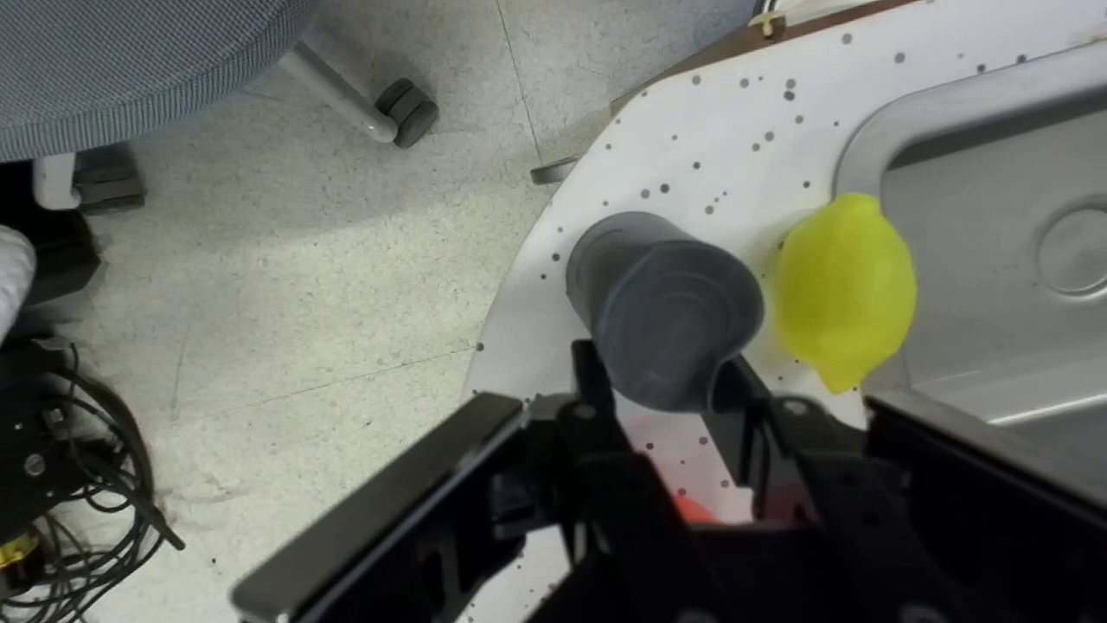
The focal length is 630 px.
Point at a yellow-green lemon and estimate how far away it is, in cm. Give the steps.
Position in the image: (847, 295)
Endpoints: (797, 224), (888, 357)
Size in the image = sqrt((888 - 797)^2 + (357 - 224)^2) = 161 px
Actual size: about 4.7 cm
Depth = focal length * actual size / size in the image = 630 * 4.7 / 161 = 18.4 cm
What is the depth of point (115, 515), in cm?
91.4
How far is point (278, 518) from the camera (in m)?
0.909
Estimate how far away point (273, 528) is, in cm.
91.3
